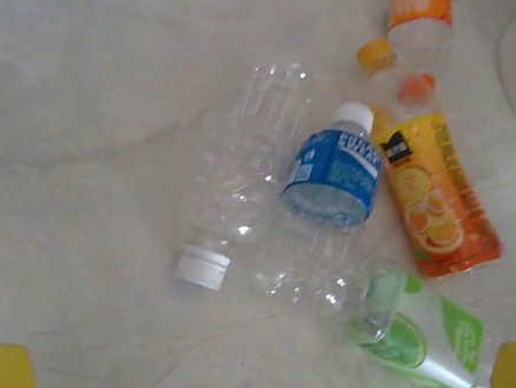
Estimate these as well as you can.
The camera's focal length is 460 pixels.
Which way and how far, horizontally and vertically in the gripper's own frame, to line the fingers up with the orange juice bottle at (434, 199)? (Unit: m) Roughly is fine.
0.13 right, 0.08 down
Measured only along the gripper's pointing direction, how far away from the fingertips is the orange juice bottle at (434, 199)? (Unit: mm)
243
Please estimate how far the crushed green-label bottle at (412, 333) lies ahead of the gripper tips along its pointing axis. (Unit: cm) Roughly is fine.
16
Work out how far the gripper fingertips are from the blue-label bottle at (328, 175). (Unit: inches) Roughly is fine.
9
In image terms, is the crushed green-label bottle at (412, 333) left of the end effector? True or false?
False
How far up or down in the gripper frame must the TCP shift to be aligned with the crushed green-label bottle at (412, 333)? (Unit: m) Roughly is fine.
0.14 down
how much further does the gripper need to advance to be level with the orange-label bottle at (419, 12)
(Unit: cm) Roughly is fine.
38
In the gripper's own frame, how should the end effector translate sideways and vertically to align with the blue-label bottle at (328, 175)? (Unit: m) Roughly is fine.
0.05 right, 0.05 down
